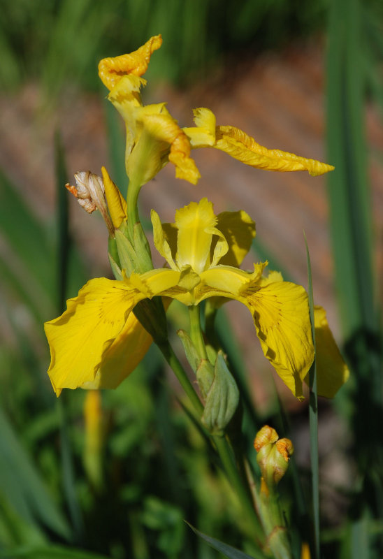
Could you estimate how far the yellow iris flower seen at (187, 280) is from the camera, in cm?

Around 26.0 cm

From the green stem seen at (217, 441), how far is the iris petal seen at (88, 330), in cm?

Around 5.3 cm

Measure the straight-line distance from the drooping petal seen at (247, 147) to the point at (217, 413). I need it in cm.

Around 8.2 cm

Estimate the camera's range to the drooping petal seen at (247, 147). I need it in cm.

Around 25.7 cm

How far apart are the point at (64, 328) and the green flower bud seen at (220, 398) in real space, point to point, in cm?

Around 5.2 cm

what is distance of the iris petal seen at (88, 330) to the camera
I need it in cm.

Around 25.1 cm

Determine the distance from the dried papery sheath seen at (91, 195) to the yellow iris flower seen at (187, 280). I need it in cm.

Around 4.0 cm

